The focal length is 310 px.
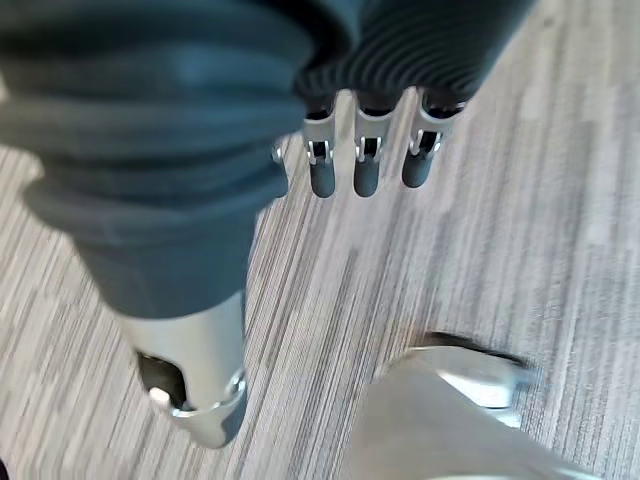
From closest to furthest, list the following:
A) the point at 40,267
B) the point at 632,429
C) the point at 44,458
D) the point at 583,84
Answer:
the point at 632,429, the point at 583,84, the point at 44,458, the point at 40,267

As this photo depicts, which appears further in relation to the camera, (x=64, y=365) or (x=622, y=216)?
(x=64, y=365)

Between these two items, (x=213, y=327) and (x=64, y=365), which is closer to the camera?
(x=213, y=327)

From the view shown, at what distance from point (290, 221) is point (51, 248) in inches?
36.95

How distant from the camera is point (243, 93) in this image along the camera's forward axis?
0.046 metres

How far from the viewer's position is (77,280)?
1019 millimetres

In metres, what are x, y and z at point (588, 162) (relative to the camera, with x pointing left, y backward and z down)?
(-0.496, -0.552, -0.163)

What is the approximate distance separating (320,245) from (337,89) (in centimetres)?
64.4

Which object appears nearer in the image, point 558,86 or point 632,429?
point 632,429

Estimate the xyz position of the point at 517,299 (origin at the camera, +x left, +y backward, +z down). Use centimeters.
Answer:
(-36.7, -55.0, 7.6)

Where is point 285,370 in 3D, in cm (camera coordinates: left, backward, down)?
(4.3, -67.4, 24.5)

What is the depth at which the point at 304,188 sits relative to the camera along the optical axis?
0.761 metres

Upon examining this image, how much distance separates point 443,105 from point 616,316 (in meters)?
0.610

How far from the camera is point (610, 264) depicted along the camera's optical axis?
1.681 ft

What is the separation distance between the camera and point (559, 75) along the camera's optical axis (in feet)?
1.975

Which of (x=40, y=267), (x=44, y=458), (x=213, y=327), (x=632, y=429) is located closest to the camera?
(x=213, y=327)

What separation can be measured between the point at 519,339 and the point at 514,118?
0.418 metres

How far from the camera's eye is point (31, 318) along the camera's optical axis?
1070mm

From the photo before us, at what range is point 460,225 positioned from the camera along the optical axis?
608 mm

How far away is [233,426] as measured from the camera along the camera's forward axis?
8.5 cm

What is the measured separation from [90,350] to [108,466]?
31.2 cm

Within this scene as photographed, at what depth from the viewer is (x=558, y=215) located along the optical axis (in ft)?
1.816

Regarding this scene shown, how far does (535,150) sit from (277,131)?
0.709 meters
